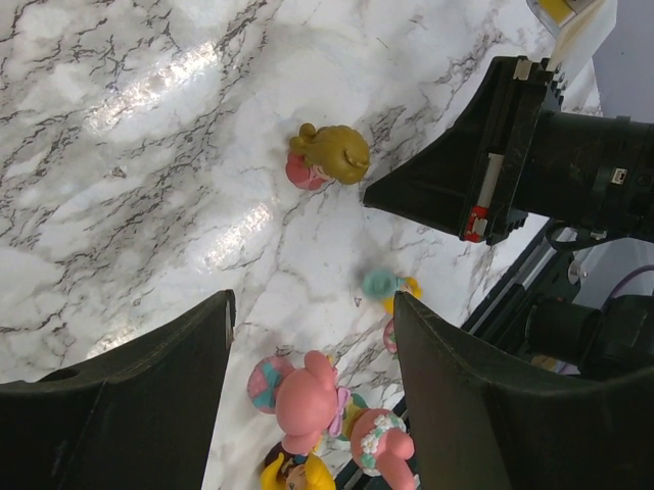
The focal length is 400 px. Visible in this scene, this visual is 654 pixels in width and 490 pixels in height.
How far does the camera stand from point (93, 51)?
0.194 meters

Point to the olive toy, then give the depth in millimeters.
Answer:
(329, 155), 224 millimeters

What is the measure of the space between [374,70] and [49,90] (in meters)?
0.201

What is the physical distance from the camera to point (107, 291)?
0.693 feet

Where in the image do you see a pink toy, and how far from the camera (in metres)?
(307, 403), 0.231 metres

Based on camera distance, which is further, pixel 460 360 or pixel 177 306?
pixel 177 306

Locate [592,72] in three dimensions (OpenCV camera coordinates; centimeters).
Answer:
(30.7, -20.7, 46.3)

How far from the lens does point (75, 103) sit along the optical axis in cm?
19.2

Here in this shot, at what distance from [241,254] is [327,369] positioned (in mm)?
88

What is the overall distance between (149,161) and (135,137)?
14 millimetres

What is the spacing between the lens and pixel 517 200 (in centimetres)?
21.9

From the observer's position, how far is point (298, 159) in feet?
0.824

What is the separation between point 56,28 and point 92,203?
0.269 ft

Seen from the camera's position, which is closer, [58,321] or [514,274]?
[58,321]

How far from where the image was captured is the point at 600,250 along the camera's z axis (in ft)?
1.734

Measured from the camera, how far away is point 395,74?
11.82 inches

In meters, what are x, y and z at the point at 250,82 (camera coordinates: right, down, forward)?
(-0.047, -0.101, 0.239)

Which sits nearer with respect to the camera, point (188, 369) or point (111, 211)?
point (188, 369)

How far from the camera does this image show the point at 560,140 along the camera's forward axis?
0.657ft
